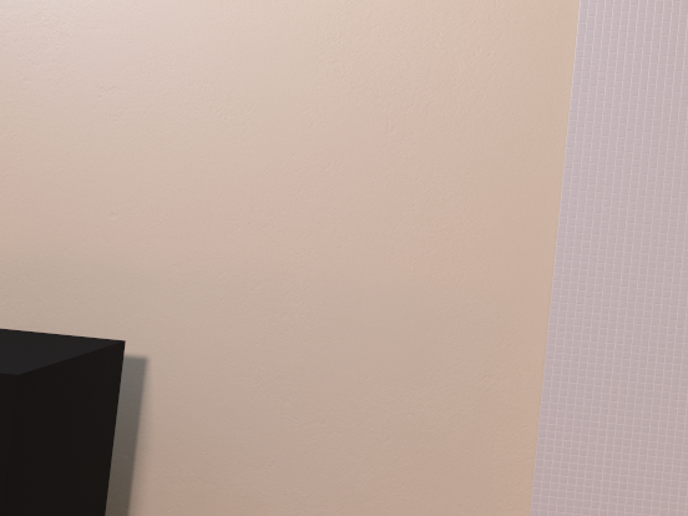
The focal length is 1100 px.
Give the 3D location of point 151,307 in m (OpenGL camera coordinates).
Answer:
(-0.50, -0.13, -2.85)

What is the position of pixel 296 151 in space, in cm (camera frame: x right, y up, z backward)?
(-12, 28, -285)

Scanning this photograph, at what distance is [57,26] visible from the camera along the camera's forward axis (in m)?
2.87

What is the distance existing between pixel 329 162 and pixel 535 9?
66 centimetres

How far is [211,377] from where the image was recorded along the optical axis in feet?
9.34

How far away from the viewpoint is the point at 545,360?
2831 millimetres

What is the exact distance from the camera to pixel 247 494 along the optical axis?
2.85 meters

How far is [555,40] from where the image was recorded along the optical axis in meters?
2.85

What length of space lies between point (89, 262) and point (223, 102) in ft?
1.79

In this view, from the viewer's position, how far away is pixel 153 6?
9.42ft

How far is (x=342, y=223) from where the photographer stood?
2.84 meters

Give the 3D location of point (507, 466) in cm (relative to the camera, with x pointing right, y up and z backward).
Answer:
(41, -52, -284)

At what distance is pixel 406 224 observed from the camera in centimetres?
284

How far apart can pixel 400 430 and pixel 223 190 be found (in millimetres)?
764

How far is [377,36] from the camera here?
2858 mm

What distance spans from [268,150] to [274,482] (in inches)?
33.7

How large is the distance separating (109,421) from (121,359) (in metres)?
0.15

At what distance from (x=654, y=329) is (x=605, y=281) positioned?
17cm
